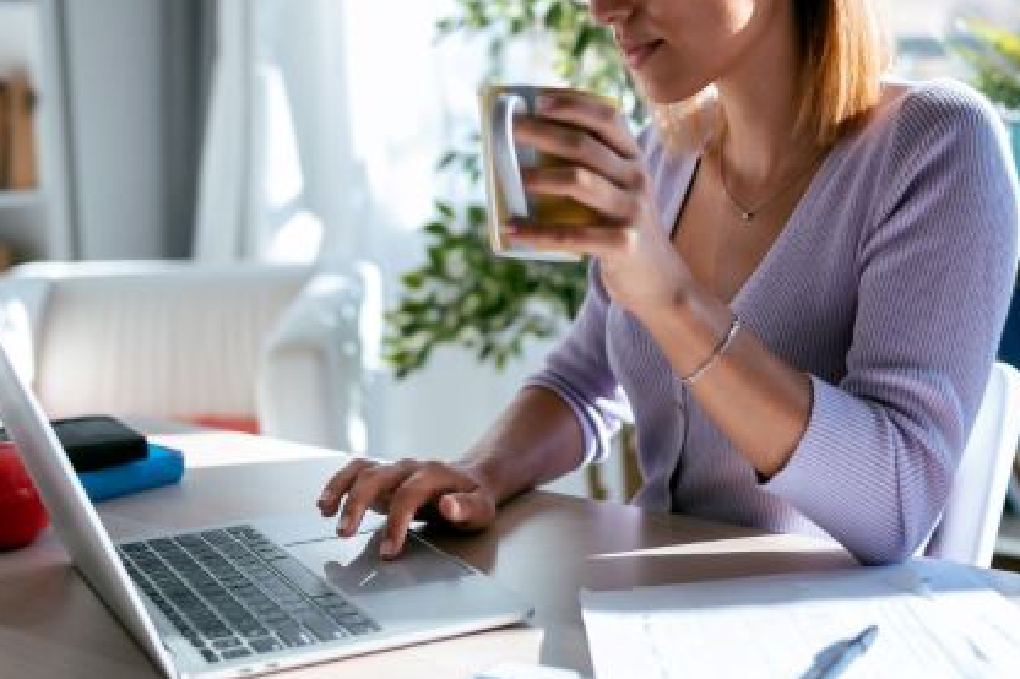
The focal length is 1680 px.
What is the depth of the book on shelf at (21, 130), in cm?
361.9
